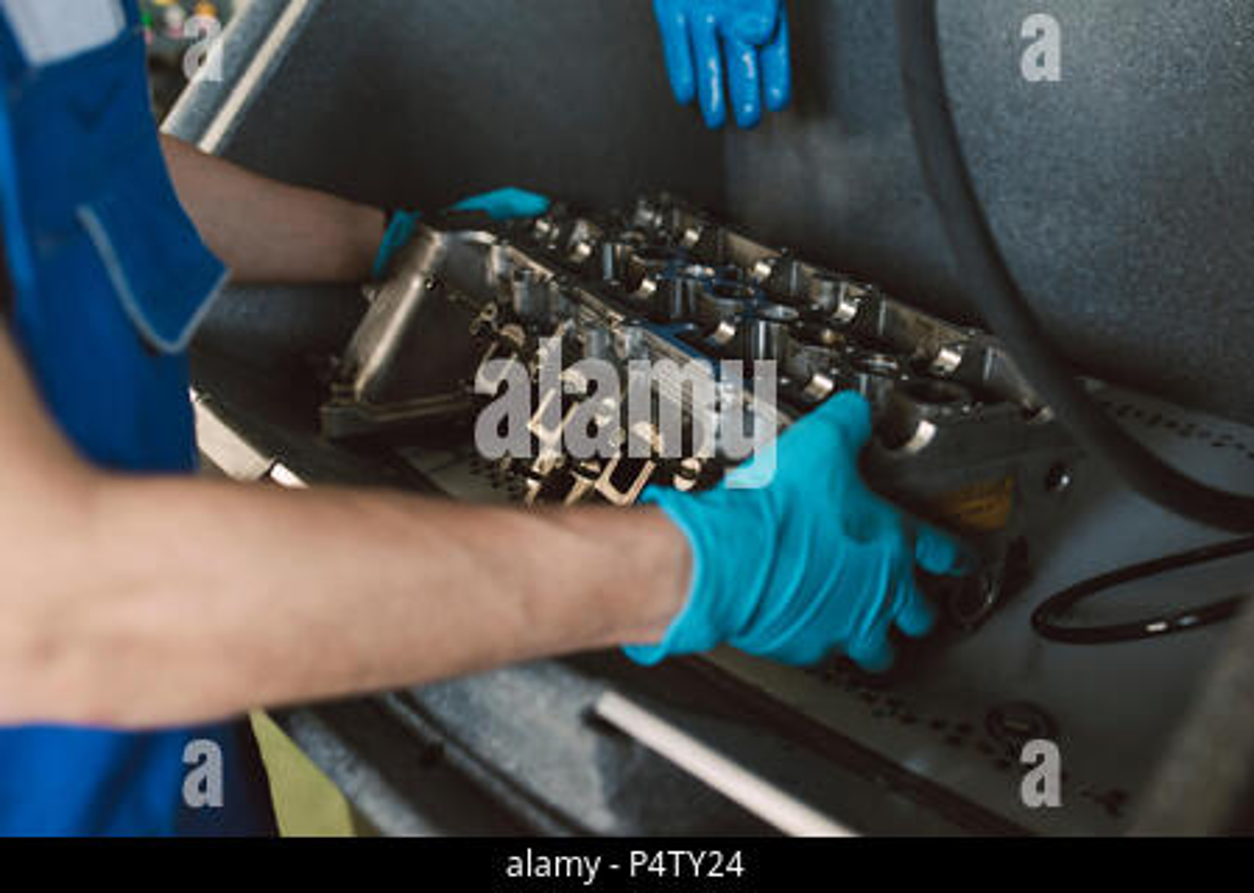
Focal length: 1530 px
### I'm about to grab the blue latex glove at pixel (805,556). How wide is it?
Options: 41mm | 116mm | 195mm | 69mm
116mm

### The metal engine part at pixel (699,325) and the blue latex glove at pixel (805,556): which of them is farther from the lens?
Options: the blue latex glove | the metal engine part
the metal engine part

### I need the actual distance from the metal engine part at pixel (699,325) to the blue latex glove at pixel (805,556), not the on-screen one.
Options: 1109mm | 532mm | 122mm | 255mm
255mm

